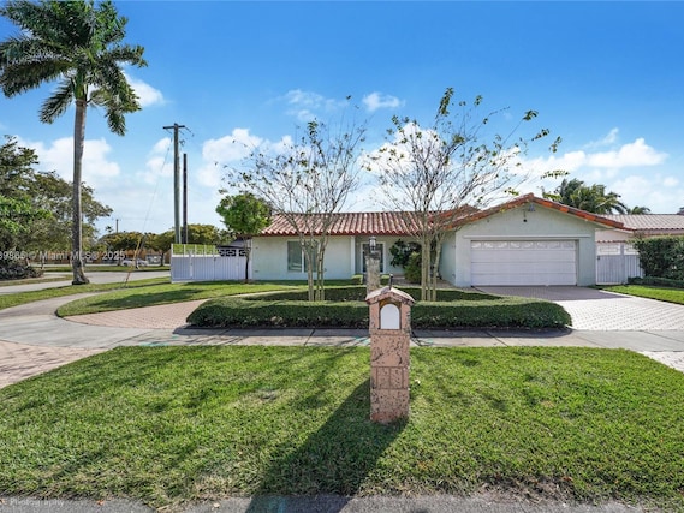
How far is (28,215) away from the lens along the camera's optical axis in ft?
69.3

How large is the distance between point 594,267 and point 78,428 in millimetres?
18645

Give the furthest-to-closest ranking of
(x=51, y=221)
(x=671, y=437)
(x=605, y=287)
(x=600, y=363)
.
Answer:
(x=51, y=221)
(x=605, y=287)
(x=600, y=363)
(x=671, y=437)

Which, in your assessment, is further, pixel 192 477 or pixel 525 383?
pixel 525 383

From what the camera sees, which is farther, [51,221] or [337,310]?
[51,221]

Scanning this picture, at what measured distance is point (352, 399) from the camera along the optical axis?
393cm

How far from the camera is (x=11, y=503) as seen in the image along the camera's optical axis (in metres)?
2.55

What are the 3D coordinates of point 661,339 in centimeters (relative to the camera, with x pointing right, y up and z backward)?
(648, -168, -660)

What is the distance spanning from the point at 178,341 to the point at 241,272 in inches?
560

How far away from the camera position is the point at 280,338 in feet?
23.1

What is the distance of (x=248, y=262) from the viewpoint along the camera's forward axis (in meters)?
19.8

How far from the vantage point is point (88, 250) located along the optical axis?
152 feet

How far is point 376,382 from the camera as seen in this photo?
3372 mm

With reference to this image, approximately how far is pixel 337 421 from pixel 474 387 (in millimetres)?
1857

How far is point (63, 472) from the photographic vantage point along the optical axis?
2.82m

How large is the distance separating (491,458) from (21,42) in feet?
73.7

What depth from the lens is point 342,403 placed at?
12.6 ft

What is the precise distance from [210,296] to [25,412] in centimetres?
964

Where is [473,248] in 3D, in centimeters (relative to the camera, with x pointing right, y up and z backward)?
(621, 39, -1578)

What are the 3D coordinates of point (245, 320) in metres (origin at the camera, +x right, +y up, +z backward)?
(-2.23, -1.50, -8.07)

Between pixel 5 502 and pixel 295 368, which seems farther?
pixel 295 368

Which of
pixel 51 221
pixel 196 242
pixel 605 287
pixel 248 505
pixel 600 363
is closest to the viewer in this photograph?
pixel 248 505

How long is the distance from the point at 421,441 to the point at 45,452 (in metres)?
3.32
